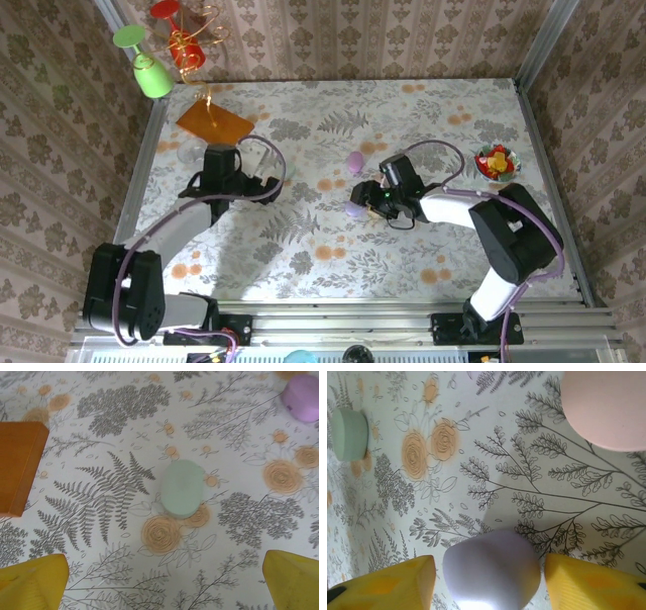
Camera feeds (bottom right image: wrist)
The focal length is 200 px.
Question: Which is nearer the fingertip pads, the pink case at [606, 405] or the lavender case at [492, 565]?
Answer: The lavender case.

